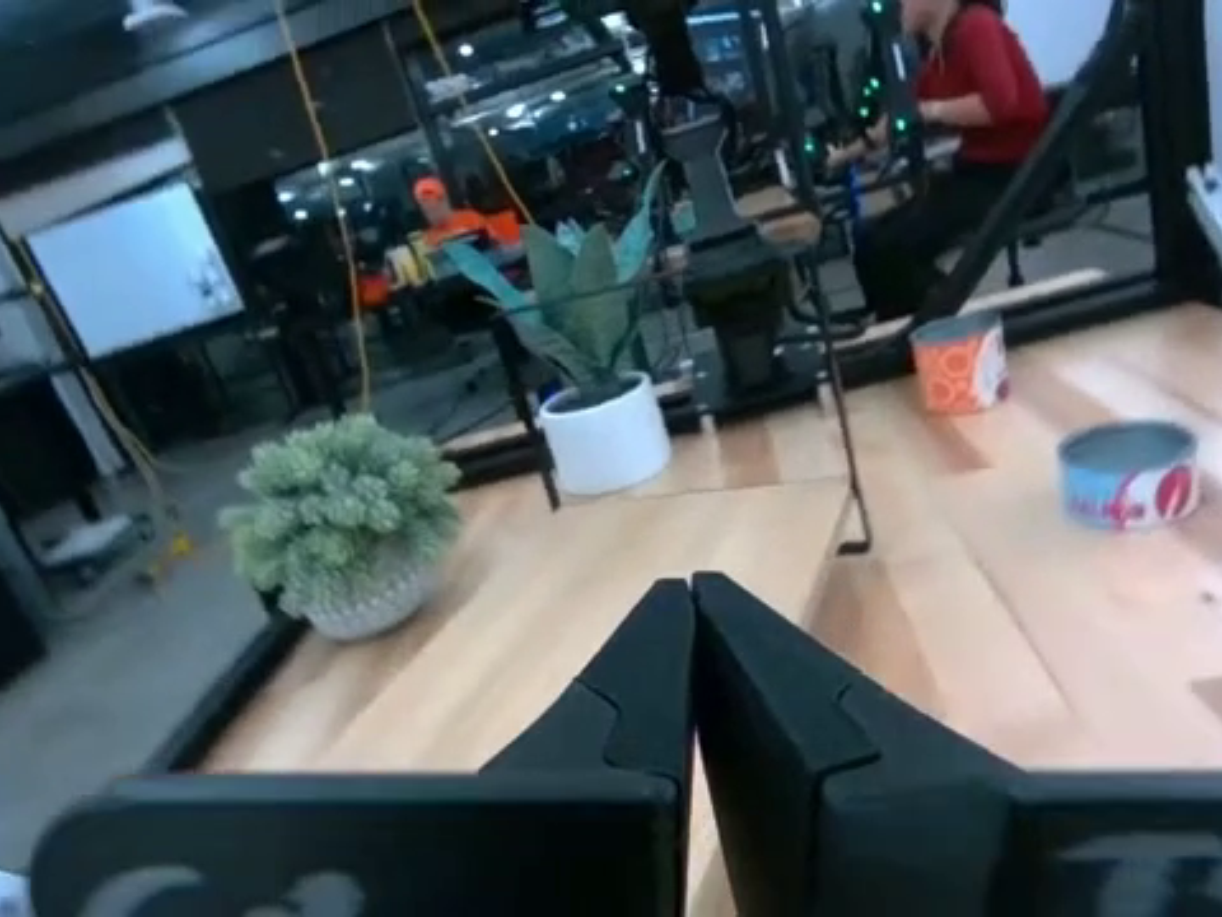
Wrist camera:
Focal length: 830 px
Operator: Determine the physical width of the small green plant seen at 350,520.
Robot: It measures about 5.7 inches.
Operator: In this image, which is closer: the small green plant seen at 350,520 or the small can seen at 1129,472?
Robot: The small can is closer.
